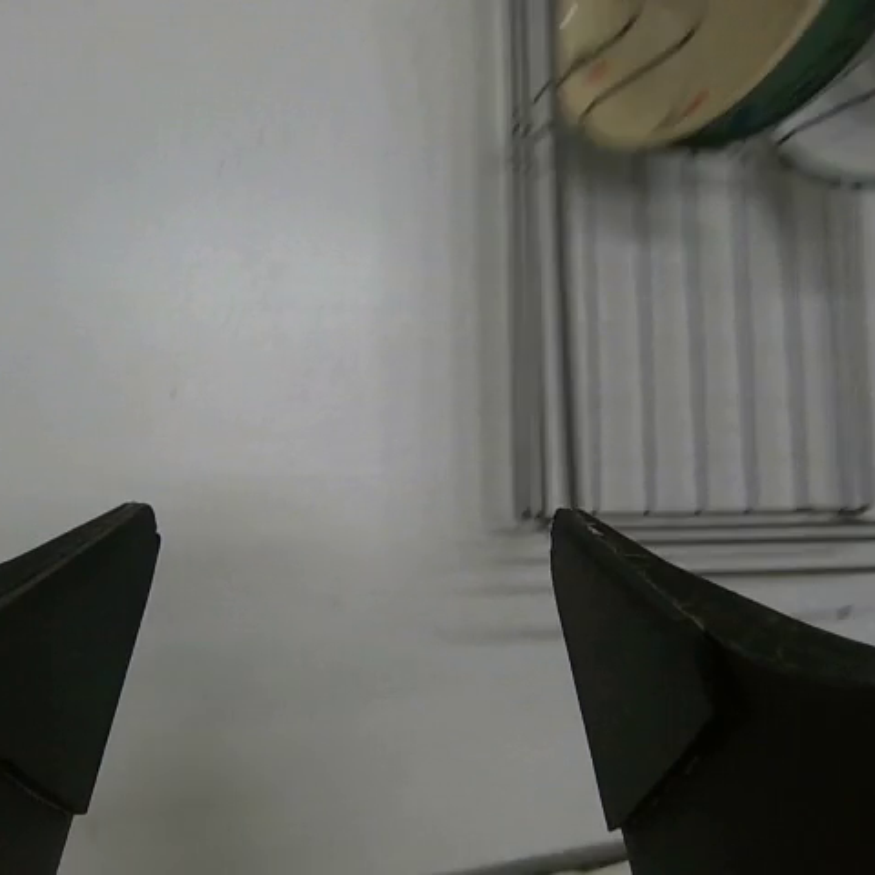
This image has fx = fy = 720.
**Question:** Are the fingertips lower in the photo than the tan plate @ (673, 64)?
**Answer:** Yes.

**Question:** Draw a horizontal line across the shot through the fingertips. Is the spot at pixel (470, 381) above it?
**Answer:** Yes.

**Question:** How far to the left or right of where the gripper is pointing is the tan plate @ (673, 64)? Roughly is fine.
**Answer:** 5 in to the right.

